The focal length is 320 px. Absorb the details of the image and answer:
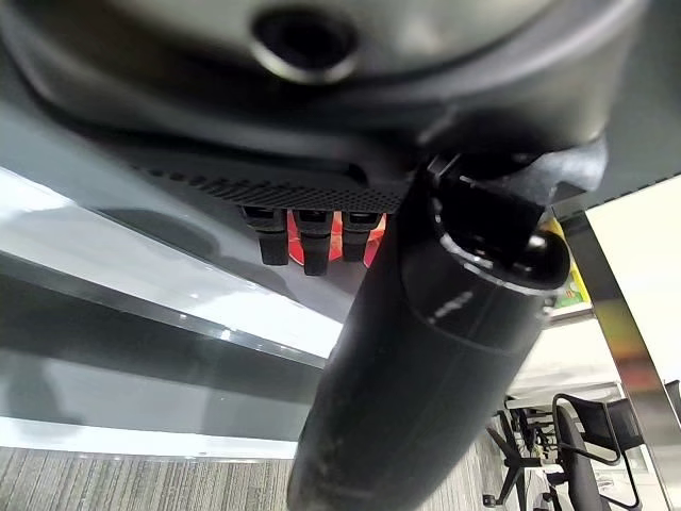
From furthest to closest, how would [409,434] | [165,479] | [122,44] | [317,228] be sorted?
[165,479] > [317,228] > [409,434] > [122,44]

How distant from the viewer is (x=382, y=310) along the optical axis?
2.43 inches

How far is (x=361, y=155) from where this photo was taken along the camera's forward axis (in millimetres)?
55

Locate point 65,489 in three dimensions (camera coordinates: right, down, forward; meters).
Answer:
(-0.403, 0.305, 0.441)

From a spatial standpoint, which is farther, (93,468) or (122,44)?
(93,468)

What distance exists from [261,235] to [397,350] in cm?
9.1

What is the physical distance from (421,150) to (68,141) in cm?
15.0

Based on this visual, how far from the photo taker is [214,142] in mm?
52

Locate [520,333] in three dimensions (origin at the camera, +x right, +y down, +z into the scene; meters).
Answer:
(0.027, 0.011, 0.054)

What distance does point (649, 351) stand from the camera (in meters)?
0.429

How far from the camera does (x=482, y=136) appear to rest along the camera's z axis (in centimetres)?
5.1

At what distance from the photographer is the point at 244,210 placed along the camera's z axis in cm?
11.5

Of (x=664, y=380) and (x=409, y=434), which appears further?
(x=664, y=380)

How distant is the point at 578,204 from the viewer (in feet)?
1.585

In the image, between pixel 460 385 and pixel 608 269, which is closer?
pixel 460 385

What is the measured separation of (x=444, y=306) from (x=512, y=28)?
0.038m

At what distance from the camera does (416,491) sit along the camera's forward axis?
0.219 feet

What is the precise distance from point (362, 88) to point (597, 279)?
0.578 meters

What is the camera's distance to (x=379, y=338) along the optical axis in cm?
6.2

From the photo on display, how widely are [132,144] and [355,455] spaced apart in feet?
0.229

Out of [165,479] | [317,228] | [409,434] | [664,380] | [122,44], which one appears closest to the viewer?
[122,44]

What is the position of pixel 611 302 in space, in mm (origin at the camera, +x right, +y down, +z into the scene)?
(371, 50, 474)
